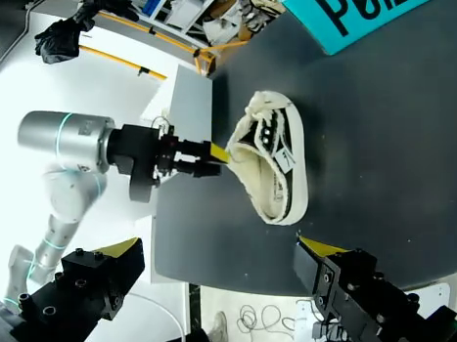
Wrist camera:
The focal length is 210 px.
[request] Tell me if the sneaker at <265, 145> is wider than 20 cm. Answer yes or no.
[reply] no
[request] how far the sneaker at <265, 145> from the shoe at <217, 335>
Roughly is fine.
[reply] 170 cm
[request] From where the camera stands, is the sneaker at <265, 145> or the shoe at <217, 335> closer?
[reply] the sneaker
